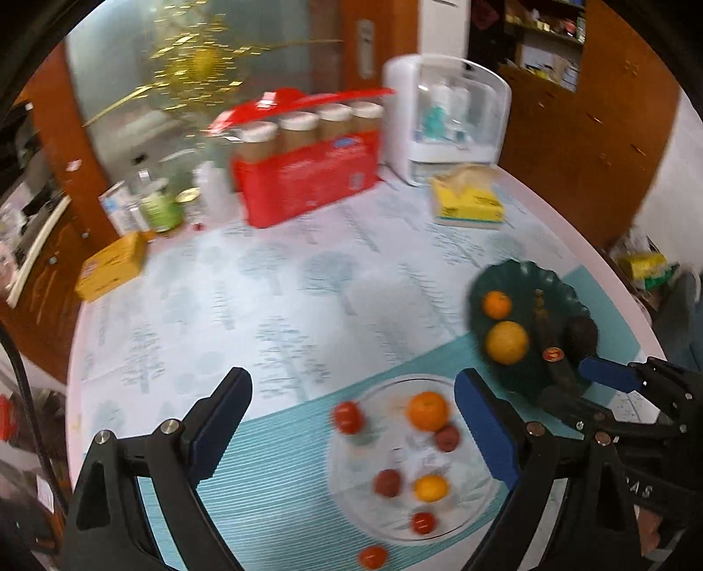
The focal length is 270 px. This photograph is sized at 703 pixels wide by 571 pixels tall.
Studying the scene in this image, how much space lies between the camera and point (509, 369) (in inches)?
11.36

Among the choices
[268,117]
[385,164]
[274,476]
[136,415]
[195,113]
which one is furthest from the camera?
[385,164]

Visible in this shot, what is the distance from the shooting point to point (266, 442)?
26.1 cm

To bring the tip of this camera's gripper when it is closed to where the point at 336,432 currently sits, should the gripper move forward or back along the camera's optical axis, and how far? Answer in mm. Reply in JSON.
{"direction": "forward", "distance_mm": 139}

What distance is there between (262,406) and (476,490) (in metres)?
0.266

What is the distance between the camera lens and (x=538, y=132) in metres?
1.305

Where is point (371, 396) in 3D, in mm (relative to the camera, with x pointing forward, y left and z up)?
(294, -25, -113)

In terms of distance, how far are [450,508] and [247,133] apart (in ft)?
1.770

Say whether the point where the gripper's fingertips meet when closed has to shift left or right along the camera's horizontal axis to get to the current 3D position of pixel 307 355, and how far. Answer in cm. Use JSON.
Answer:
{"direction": "left", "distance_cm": 5.2}

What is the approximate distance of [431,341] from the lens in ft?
1.090

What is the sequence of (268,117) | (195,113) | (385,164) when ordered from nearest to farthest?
1. (268,117)
2. (195,113)
3. (385,164)

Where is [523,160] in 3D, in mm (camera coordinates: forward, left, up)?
(1541, -1314, 1032)

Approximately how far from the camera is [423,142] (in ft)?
1.461

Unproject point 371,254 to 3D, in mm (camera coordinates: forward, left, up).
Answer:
(424, -33, 67)

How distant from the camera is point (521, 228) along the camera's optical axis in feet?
1.541

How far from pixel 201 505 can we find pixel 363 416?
0.840 feet

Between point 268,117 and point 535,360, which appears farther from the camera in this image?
point 268,117

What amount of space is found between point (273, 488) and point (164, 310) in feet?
1.054

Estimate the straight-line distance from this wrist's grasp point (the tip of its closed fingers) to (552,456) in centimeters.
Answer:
9.9

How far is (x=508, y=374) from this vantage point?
0.282m

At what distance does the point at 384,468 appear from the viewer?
0.244m

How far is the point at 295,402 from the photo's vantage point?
291mm

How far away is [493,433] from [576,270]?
1.744ft

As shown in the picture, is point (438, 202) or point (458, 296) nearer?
point (458, 296)

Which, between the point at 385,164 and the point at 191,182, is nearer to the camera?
the point at 191,182

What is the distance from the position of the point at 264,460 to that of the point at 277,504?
0.174 ft

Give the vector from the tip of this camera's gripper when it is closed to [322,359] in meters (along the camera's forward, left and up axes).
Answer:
(0.192, 0.034, -0.040)
